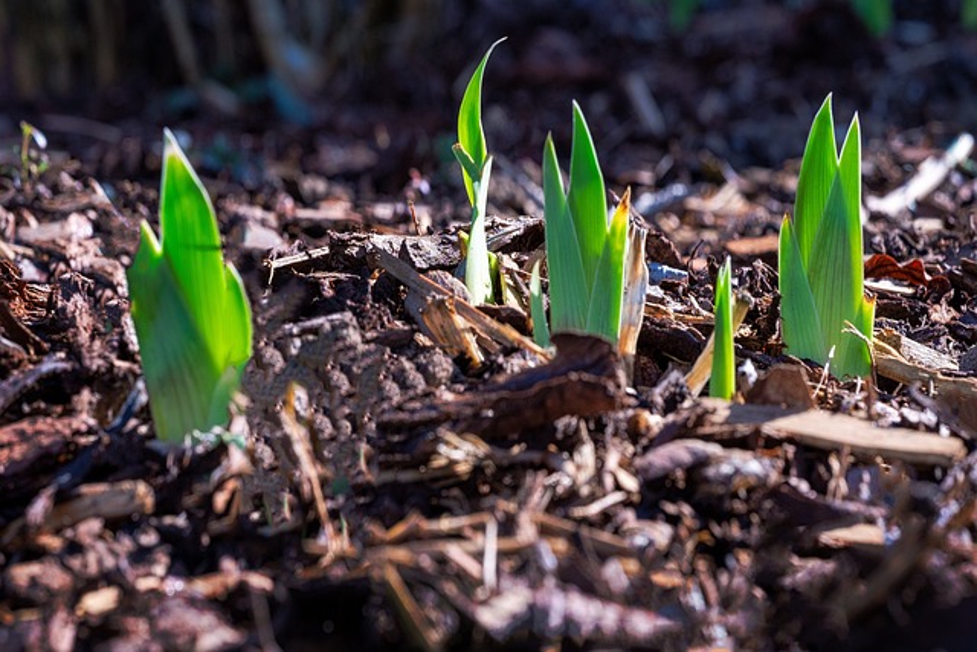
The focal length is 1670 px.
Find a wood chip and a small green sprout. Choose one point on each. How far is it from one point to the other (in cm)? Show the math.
Wood chip: pixel (840, 432), depth ≈ 44.3 cm
Small green sprout: pixel (188, 307), depth ≈ 42.4 cm
Difference in the image plane ≈ 17.3 cm
Depth difference = 44.3 − 42.4 = 1.9 cm
Straight-line distance = √(difference in the image plane² + depth difference²) = √(17.3² + 1.9²) = 17.4 cm
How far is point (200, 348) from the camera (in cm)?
42.8
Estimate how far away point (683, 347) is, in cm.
49.8
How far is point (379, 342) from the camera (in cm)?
47.6
